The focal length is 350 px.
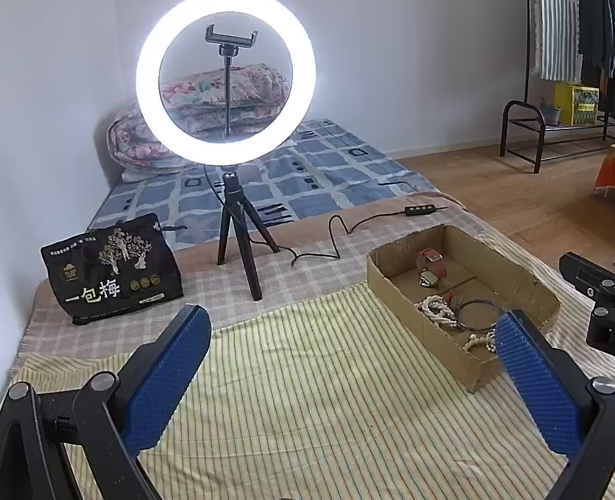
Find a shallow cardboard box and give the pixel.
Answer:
(514, 271)

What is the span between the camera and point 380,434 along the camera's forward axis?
332 mm

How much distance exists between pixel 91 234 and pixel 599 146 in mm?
3092

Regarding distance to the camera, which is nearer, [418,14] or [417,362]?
[417,362]

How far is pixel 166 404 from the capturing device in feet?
0.285

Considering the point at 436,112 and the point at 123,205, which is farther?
the point at 436,112

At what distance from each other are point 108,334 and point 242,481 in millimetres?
336

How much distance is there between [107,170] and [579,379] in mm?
1412

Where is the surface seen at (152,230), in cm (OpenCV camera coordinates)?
(-25.5, -2.6, 52.4)

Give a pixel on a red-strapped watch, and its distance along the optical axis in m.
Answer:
(430, 263), 0.486 m

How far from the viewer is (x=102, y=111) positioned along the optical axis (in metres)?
1.107

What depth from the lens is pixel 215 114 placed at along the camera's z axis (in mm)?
1140

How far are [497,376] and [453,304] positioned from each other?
0.139m

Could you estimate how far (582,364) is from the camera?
32.9cm

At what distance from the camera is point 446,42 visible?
1.617 m

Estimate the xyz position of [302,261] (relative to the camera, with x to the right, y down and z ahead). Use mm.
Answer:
(-10, 21, 625)

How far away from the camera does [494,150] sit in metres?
1.954

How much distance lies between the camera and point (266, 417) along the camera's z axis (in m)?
0.367

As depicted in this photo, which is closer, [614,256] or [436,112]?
[614,256]

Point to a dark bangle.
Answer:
[480, 313]
